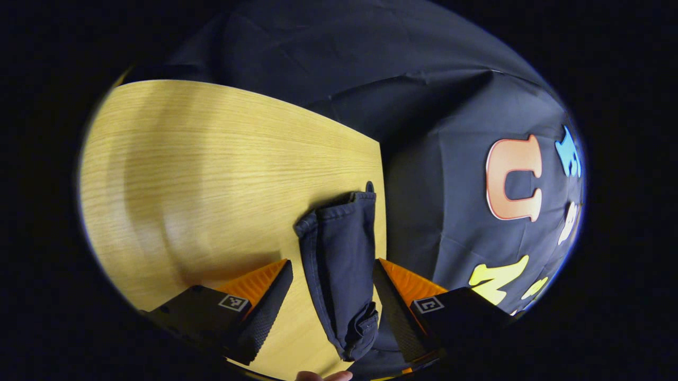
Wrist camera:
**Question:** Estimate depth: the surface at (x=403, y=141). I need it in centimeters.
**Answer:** From the viewpoint of this photo, the surface at (x=403, y=141) is 45.8 centimeters away.

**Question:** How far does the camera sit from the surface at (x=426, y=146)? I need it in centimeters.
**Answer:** Relative to the camera, the surface at (x=426, y=146) sits at a depth of 42.4 centimeters.

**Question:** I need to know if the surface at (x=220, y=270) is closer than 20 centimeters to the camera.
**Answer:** Yep

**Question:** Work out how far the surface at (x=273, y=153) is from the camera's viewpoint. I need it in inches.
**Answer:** In camera coordinates, the surface at (x=273, y=153) has a depth of 5.8 inches.

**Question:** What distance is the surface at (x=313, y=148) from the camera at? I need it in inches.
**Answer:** The distance between the lens and the surface at (x=313, y=148) is 8.0 inches.

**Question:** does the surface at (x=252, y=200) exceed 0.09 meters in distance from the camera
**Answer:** Yep

